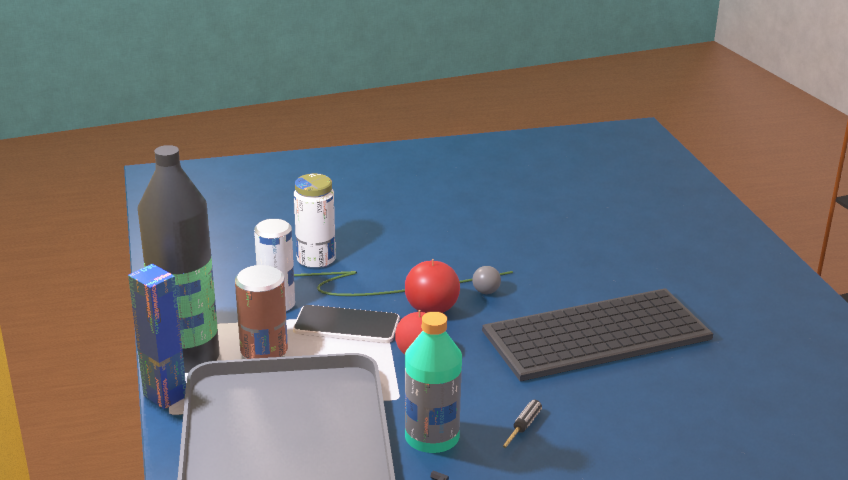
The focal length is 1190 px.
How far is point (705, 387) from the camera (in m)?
1.594
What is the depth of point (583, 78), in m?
4.491
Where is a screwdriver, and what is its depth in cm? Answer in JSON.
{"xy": [525, 419], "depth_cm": 150.2}
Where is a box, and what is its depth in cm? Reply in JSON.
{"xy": [158, 335], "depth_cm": 148.4}
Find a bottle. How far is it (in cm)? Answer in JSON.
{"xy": [433, 387], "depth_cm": 141.9}
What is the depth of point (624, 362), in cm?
164.2
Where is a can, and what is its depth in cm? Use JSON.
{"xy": [261, 312], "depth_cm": 158.6}
